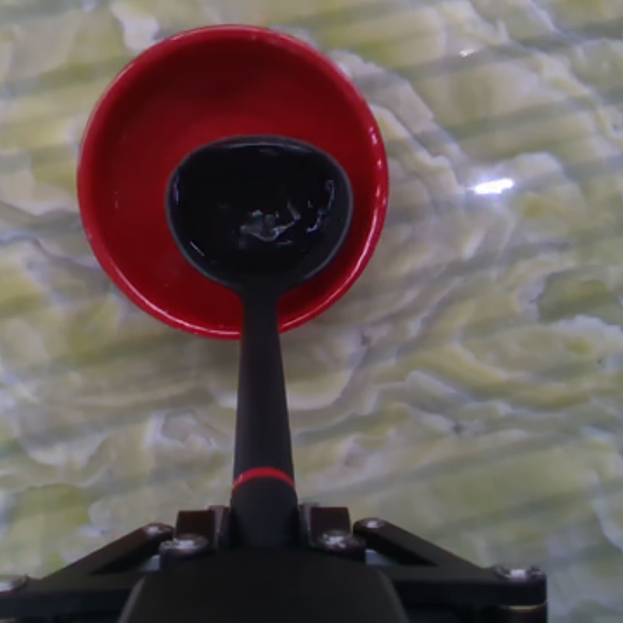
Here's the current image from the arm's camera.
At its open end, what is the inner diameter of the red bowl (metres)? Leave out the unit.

0.15

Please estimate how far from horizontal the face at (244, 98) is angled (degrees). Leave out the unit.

29

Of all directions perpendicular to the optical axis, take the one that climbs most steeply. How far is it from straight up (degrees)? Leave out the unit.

80

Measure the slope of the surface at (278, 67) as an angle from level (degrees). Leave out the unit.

63

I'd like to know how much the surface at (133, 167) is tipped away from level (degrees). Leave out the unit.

38

